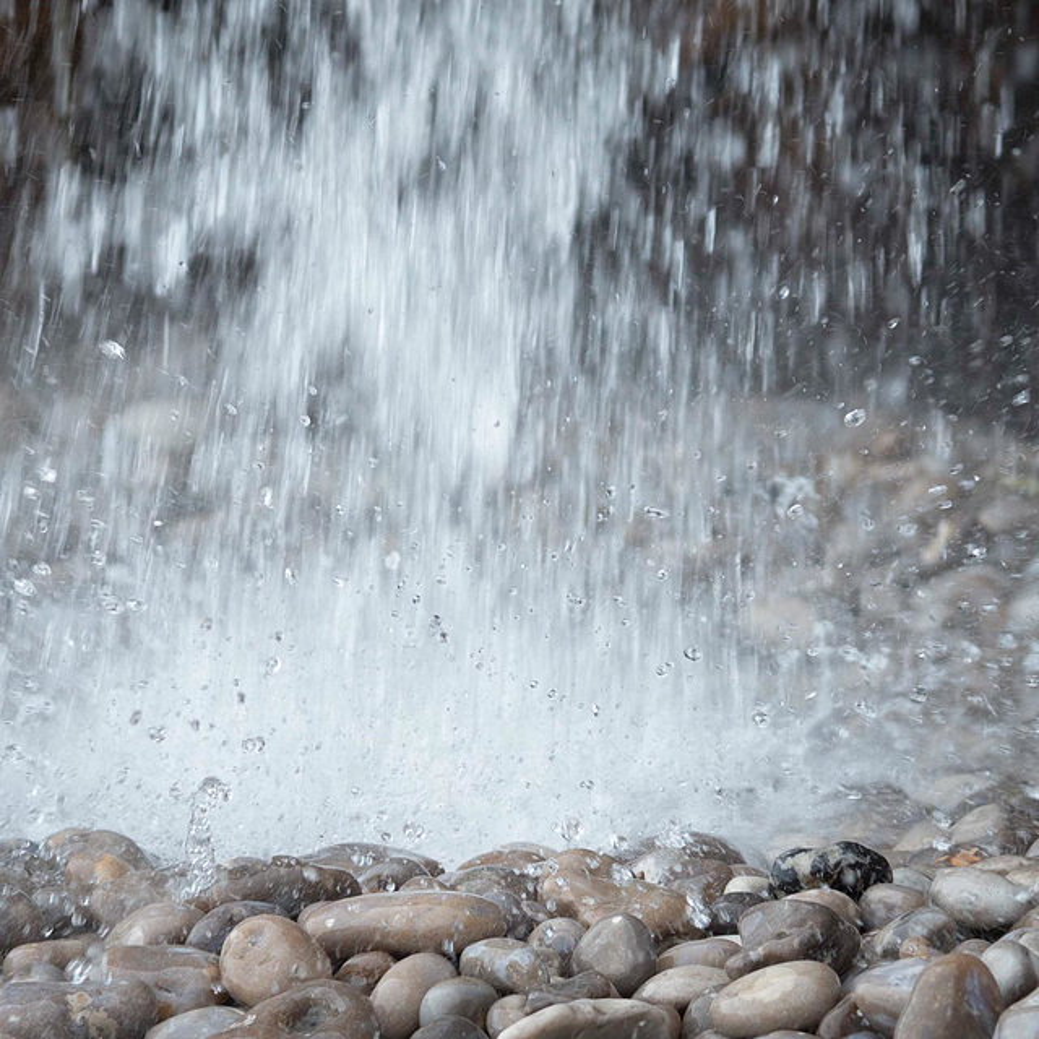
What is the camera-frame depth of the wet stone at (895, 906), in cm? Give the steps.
Opposite edges: (863, 926), (924, 894)
Physical span across the line of sight ≈ 3.2 cm
Span in pixels = √((924 − 863)² + (926 − 894)²) = 69 px
Focal length ≈ 4910 px
Distance from the camera = focal length × physical span ÷ span in pixels = 4910 × 3.2 ÷ 69 = 227.7 cm
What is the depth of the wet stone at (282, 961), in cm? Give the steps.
Opposite edges: (221, 982), (319, 946)
Physical span across the line of sight ≈ 4.8 cm
Span in pixels = √((319 − 221)² + (982 − 946)²) = 104 px
Distance from the camera = focal length × physical span ÷ span in pixels = 4910 × 4.8 ÷ 104 = 226.6 cm
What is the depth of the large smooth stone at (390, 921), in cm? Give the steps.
Opposite edges: (302, 926), (507, 920)
Physical span across the line of sight ≈ 9.5 cm
Span in pixels = √((507 − 302)² + (926 − 920)²) = 205 px
Distance from the camera = focal length × physical span ÷ span in pixels = 4910 × 9.5 ÷ 205 = 227.5 cm
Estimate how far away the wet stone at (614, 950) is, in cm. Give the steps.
Opposite edges: (583, 934), (655, 971)
Physical span across the line of sight ≈ 3.7 cm
Span in pixels = √((655 − 583)² + (971 − 934)²) = 81 px
Distance from the camera = focal length × physical span ÷ span in pixels = 4910 × 3.7 ÷ 81 = 224.3 cm
